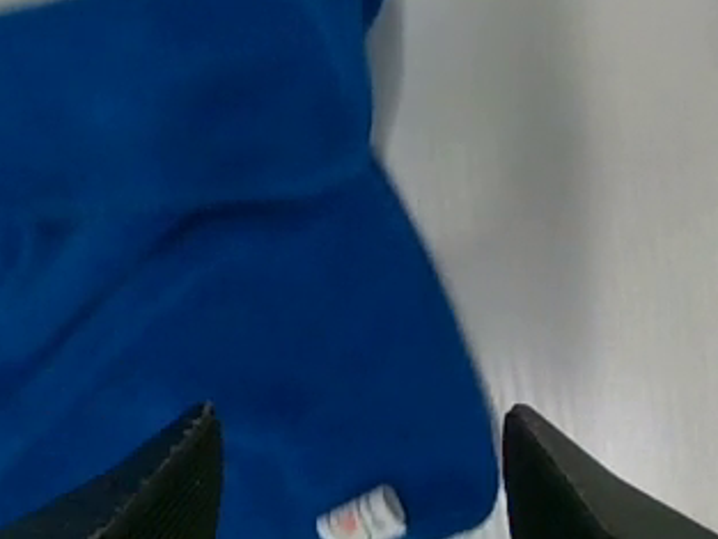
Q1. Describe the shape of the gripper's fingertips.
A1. Tapered, narrowing to blunt points

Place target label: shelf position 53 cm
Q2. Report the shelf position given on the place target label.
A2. The shelf position given is 53 cm.

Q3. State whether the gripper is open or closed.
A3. Open

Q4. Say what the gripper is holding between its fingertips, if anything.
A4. Nothing is gripped between them

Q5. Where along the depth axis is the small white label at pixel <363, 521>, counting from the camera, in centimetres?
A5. 25.1cm.

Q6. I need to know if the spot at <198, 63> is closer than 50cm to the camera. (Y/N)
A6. Y.

